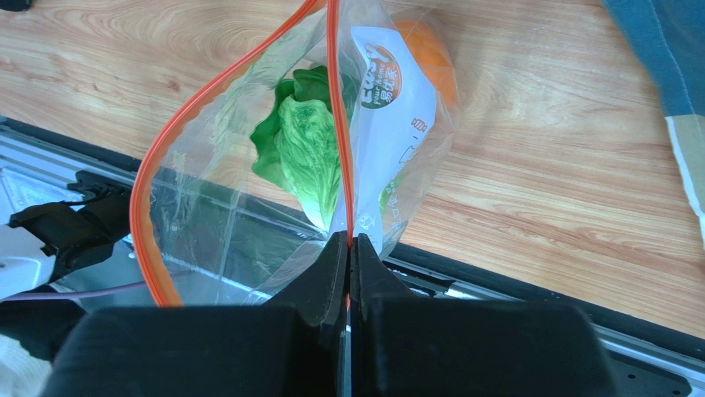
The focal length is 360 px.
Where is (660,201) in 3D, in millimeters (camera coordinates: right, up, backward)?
(262, -4, -294)

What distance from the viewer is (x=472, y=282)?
40.2 centimetres

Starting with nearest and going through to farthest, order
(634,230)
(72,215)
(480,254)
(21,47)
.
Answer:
1. (634,230)
2. (480,254)
3. (72,215)
4. (21,47)

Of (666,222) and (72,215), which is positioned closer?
(666,222)

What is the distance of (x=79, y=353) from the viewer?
0.103 ft

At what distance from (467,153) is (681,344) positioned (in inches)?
11.34

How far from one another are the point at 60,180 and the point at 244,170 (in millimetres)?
371

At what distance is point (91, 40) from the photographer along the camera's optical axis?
42.2cm

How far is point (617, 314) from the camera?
0.36 meters

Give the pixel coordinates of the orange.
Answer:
(435, 62)

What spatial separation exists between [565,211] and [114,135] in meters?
0.55

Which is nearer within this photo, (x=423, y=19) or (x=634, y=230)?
(x=423, y=19)

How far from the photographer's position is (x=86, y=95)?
1.531 feet

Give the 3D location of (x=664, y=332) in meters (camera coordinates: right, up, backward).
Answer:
(0.314, -0.134, -0.349)

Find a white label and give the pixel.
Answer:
(397, 116)

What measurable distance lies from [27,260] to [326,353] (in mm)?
464

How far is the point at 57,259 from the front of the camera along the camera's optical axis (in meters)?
0.40

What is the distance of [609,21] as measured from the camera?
0.829ft

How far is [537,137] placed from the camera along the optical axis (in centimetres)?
30.4
